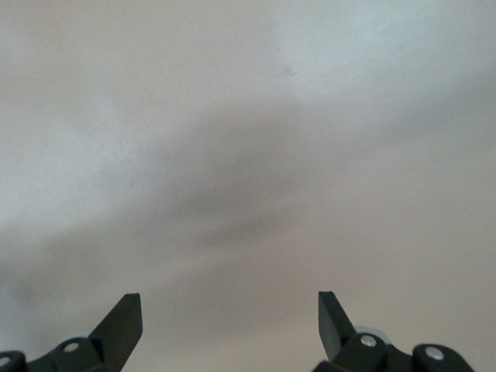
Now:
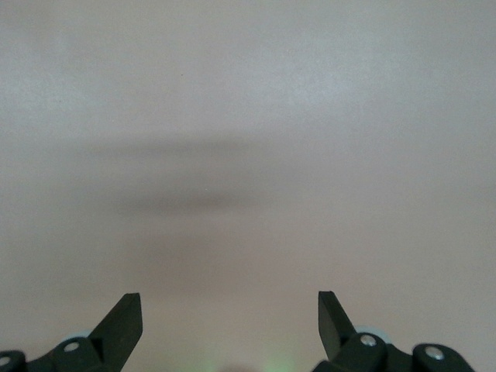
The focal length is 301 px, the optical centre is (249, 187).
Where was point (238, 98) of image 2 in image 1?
[404, 79]
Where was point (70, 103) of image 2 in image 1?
[146, 191]
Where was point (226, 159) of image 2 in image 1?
[410, 187]
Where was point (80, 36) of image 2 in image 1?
[125, 91]
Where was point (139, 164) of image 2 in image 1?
[271, 242]
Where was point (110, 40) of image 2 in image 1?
[167, 78]
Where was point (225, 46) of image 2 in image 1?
out of view
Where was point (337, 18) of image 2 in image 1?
out of view
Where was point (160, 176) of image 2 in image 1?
[307, 248]
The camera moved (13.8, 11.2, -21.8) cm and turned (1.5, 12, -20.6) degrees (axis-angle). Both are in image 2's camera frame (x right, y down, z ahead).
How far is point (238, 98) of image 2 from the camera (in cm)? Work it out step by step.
Same point in image 1: (404, 79)
Lens distortion: small
Corrected for the turn = (404, 79) rotated by (-1.5, -12, 20.6) degrees = (355, 142)
Disparity in x = 355 − 238 = 117 px
Pixels from centre = 355 − 249 = 106 px
Depth = (focal length × move right − pixels from centre × move ahead) ÷ disparity = (301 × 13.8 − 106 × (-21.8)) ÷ 117 = (4153.8 − (-2310.8)) ÷ 117 = 6464.6 ÷ 117 = 55.3 cm
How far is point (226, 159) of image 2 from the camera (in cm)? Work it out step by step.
Same point in image 1: (410, 187)
Lens distortion: small
Corrected for the turn = (410, 187) rotated by (-1.5, -12, 20.6) degrees = (327, 236)
Disparity in x = 327 − 226 = 101 px
Pixels from centre = 327 − 249 = 78 px
Depth = (focal length × move right − pixels from centre × move ahead) ÷ disparity = (301 × 13.8 − 78 × (-21.8)) ÷ 101 = (4153.8 − (-1700.4)) ÷ 101 = 5854.2 ÷ 101 = 58.0 cm
